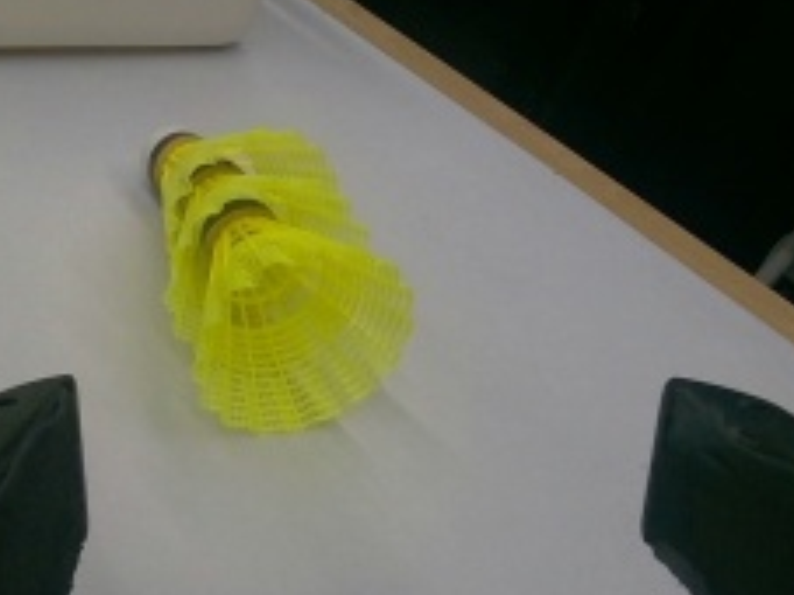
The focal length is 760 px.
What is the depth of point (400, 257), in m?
0.318
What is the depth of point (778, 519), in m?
0.075
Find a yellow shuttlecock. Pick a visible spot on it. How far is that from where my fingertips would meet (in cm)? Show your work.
Where the fingertips would meet: at (359, 415), depth ~ 11.2 cm
Yellow shuttlecock: at (288, 302), depth ~ 23.2 cm
Ahead = object depth - fingertip depth = 23.2 - 11.2 = 12.0 cm
Right of the fingertips ~ -1.2 cm
Down from the fingertips ~ -2.7 cm
Distance = sqrt(ahead**2 + right**2 + down**2) = sqrt(12.0**2 + (-1.2)**2 + (-2.7)**2) = 12.4 cm
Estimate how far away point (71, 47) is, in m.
0.361
